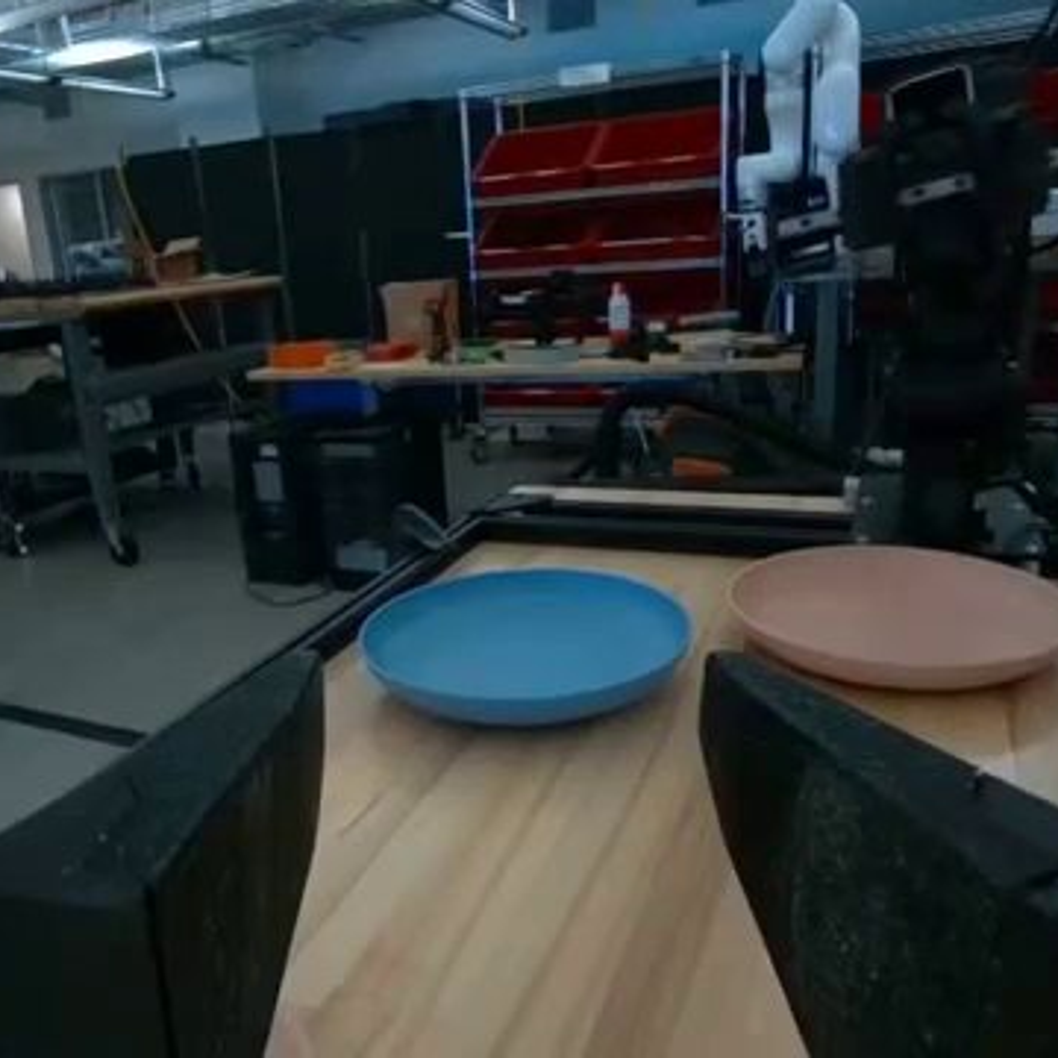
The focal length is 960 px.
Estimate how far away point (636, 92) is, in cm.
366.6
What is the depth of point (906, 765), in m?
0.076
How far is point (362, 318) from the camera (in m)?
4.078
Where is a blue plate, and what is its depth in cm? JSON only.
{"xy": [518, 648], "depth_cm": 60.6}
